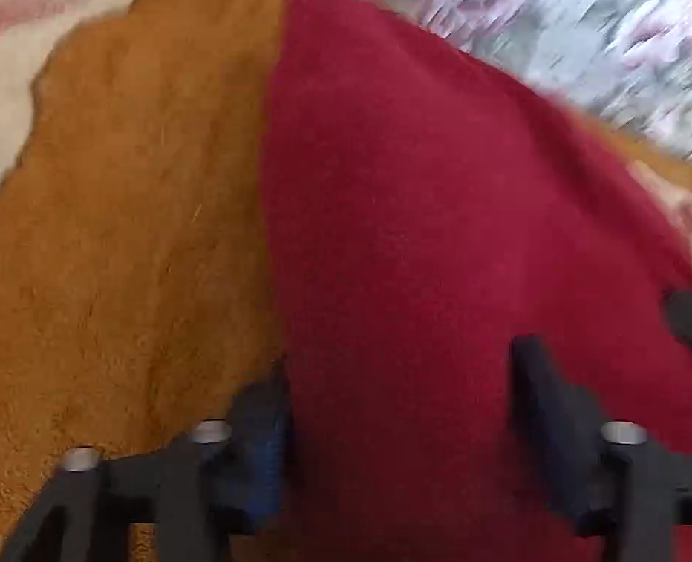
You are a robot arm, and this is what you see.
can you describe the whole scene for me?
a dark red piece of fabric lies over a fuzzy brownish-orange cloth, with black gripper fingers reaching in from the bottom. some pale floral material shows at the top right, and there's a bit of cream and pink at the top left. the picture is a bit blurry.
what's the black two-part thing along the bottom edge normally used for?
it looks like a gripper, which is normally used for grabbing and holding things.
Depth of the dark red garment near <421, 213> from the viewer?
About 106 mm.
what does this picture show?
it's a blurry close-up of a gripper over a dark red fabric lying on a brownish-orange cloth.
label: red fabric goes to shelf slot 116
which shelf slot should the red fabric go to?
it should go to shelf slot 116.
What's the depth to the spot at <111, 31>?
The depth is 174 mm.
